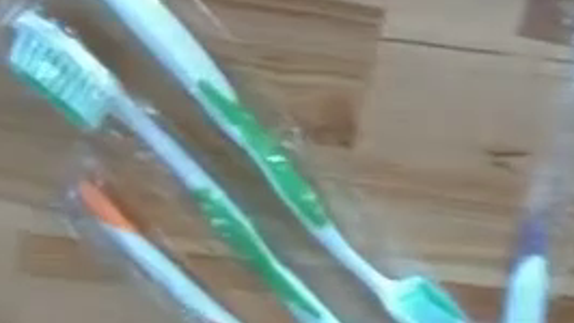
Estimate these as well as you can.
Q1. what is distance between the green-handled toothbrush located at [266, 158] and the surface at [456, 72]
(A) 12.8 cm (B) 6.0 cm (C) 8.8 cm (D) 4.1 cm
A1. B

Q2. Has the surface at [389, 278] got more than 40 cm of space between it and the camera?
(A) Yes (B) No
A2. B

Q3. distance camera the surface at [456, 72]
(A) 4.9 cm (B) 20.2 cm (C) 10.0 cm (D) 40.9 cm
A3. B

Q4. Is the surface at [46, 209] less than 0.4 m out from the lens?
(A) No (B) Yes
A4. B

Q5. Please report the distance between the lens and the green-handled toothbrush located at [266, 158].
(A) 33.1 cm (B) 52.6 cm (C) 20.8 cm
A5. C

